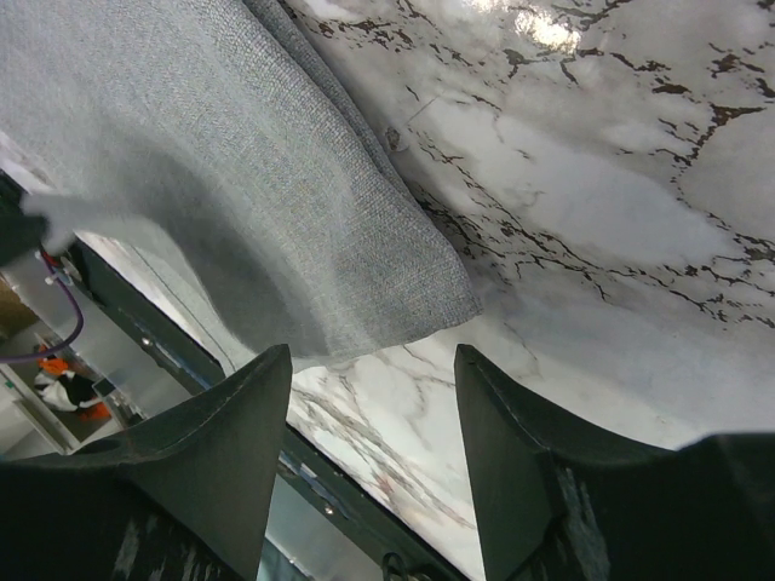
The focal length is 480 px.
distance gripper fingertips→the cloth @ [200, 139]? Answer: I estimate 115 millimeters.
